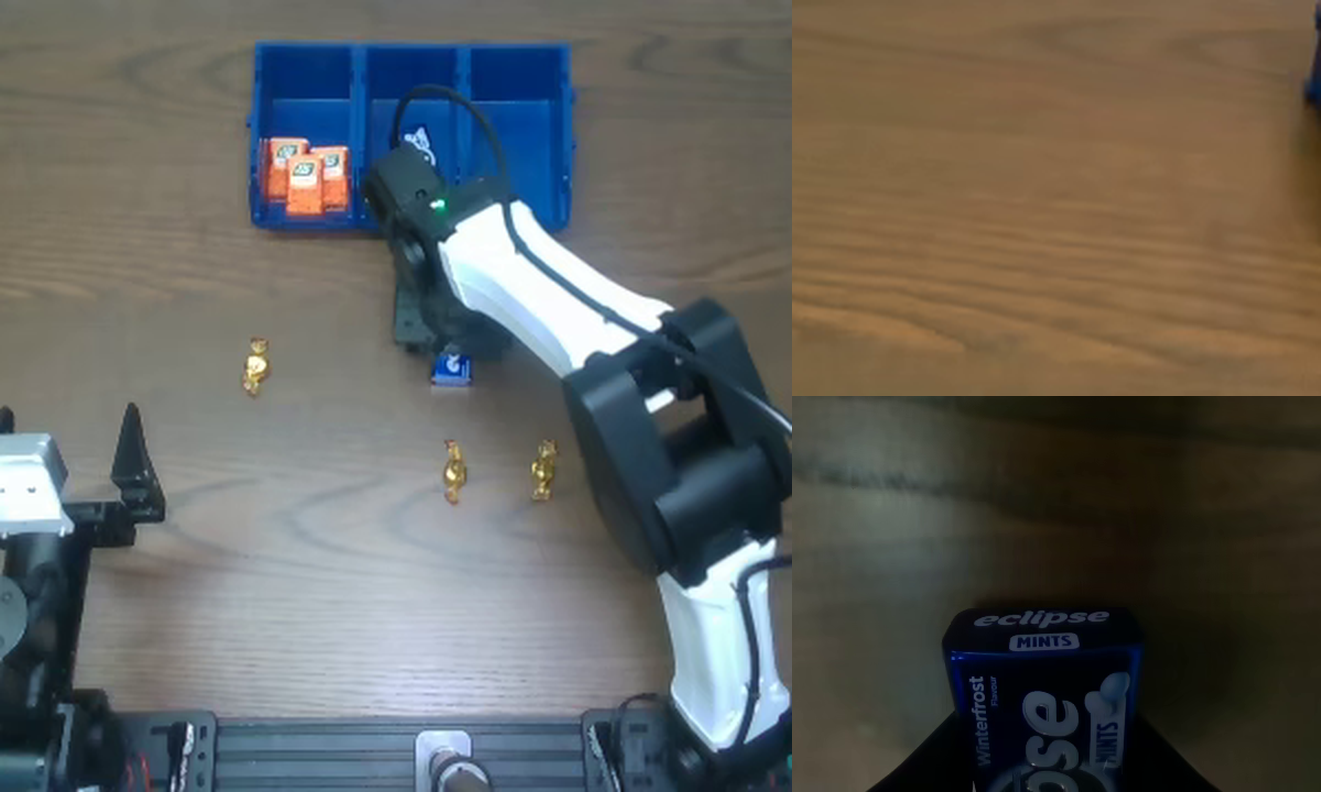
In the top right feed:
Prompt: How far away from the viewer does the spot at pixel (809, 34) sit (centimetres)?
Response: 51.7 centimeters

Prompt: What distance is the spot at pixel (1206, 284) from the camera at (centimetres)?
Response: 36.4 centimeters

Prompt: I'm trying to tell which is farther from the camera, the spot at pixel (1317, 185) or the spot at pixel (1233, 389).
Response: The spot at pixel (1317, 185)

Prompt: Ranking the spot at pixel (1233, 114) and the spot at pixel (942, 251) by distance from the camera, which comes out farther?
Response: The spot at pixel (1233, 114)

